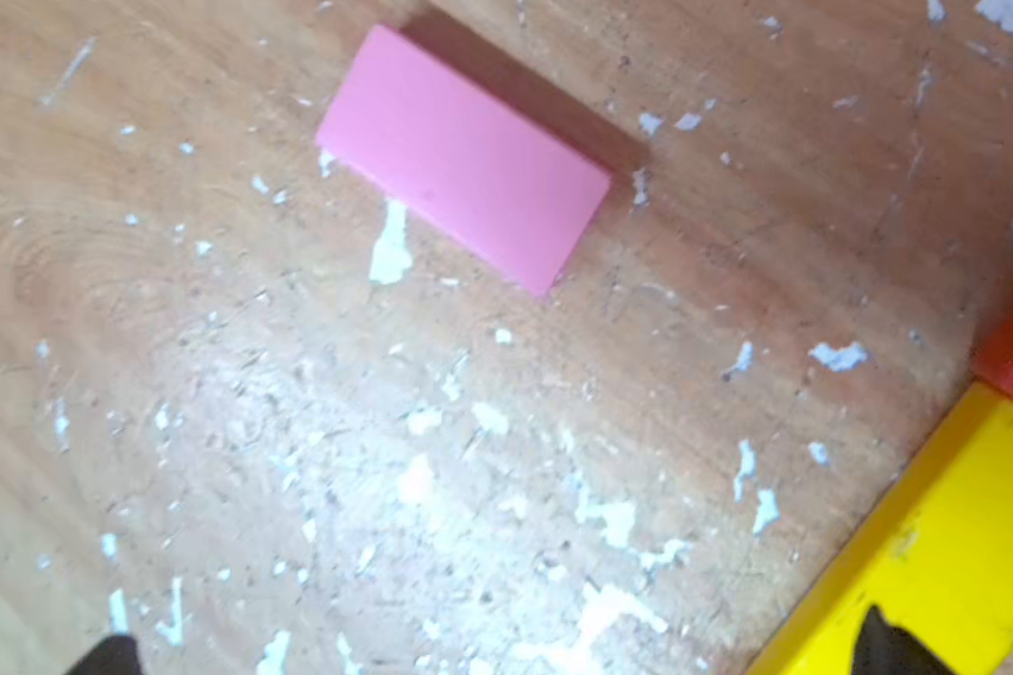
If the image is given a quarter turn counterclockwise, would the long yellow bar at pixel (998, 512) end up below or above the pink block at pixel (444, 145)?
Above.
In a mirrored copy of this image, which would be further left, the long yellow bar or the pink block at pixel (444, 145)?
The long yellow bar.
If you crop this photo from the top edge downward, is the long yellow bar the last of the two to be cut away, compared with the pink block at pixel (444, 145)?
Yes.
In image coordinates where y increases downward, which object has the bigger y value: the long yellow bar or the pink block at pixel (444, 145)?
The long yellow bar.
